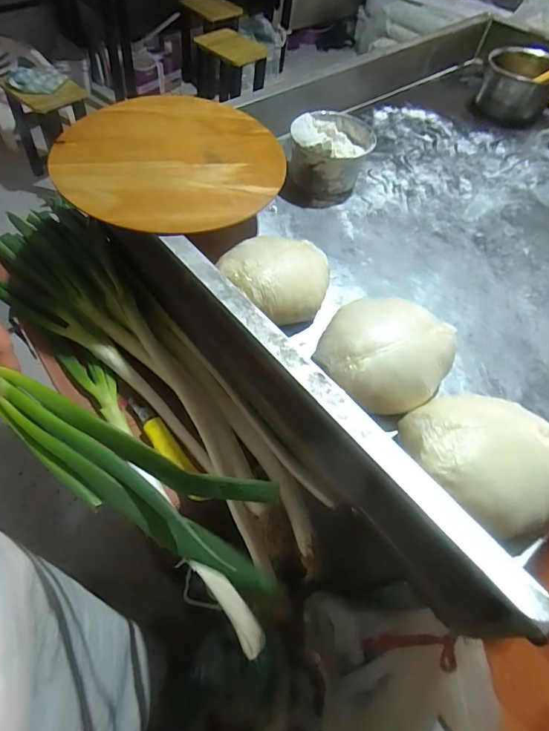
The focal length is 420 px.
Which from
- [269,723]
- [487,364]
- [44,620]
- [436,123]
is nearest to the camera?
[44,620]

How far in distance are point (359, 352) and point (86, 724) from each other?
48.5 centimetres

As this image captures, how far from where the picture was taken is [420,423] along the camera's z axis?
49.9cm

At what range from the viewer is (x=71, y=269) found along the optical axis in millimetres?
671

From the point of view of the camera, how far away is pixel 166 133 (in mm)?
671

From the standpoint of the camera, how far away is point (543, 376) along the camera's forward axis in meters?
0.639

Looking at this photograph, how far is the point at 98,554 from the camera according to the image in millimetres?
1128

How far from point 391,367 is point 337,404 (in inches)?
4.55

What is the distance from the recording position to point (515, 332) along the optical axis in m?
0.679

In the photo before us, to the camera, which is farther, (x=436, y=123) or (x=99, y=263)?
(x=436, y=123)

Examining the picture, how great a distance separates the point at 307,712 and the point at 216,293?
2.580ft

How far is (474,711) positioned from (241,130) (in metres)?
0.920

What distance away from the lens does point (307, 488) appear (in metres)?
0.585

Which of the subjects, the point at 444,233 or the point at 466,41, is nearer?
the point at 444,233

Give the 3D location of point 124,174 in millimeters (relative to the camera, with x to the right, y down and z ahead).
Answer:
(-229, -293, 597)

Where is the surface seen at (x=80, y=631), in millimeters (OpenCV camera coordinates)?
(-203, 273, 439)

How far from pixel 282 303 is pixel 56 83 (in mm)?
1652

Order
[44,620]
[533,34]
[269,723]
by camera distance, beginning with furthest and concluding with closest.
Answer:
1. [533,34]
2. [269,723]
3. [44,620]

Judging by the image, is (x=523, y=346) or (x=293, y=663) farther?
(x=293, y=663)

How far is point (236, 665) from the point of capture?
0.789 m

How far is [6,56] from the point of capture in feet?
6.041

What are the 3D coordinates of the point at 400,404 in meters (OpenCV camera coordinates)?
(0.146, 0.042, 0.534)

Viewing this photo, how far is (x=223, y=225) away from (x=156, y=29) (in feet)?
7.747
